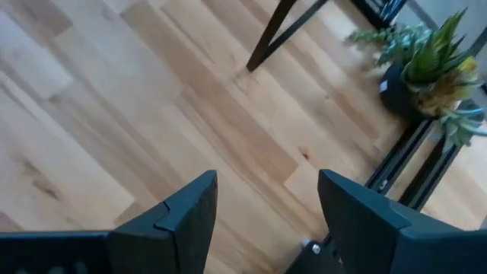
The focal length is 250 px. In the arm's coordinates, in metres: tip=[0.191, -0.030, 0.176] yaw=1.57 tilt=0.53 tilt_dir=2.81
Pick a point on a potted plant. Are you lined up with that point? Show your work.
Potted plant: pixel (434, 62)
Going straight down, the gripper lands at: (227, 174)
Offset right in the picture ~ 0.243 m
Offset up in the picture ~ 0.135 m
Picture right, in the arm's axes = (cos(yaw), sin(yaw)) = (cos(1.57), sin(1.57)) = (0.001, 1.000)
Picture up, in the arm's axes = (-sin(yaw), cos(yaw)) = (-1.000, 0.001)
Move = offset right * picture right + offset up * picture up = 0.243 * (0.001, 1.000) + 0.135 * (-1.000, 0.001) = (-0.135, 0.243) m
Target = tip + move = (0.191, -0.030) + (-0.135, 0.243) = (0.056, 0.213) m
Length of the move = sqrt((-0.135)**2 + 0.243**2) = 0.278 m
Lined up (within 0.02 m)? 0.278 >= 0.02, so no
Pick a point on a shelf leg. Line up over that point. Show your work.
Shelf leg: pixel (266, 42)
Going straight down, the gripper lands at: (227, 174)
Offset right in the picture ~ 0.042 m
Offset up in the picture ~ 0.160 m
Picture right, in the arm's axes = (cos(yaw), sin(yaw)) = (cos(1.57), sin(1.57)) = (0.001, 1.000)
Picture up, in the arm's axes = (-sin(yaw), cos(yaw)) = (-1.000, 0.001)
Move = offset right * picture right + offset up * picture up = 0.042 * (0.001, 1.000) + 0.160 * (-1.000, 0.001) = (-0.160, 0.042) m
Target = tip + move = (0.191, -0.030) + (-0.160, 0.042) = (0.031, 0.012) m
Length of the move = sqrt((-0.160)**2 + 0.042**2) = 0.165 m
Already lined up (within 0.02 m)? 0.165 >= 0.02, so no
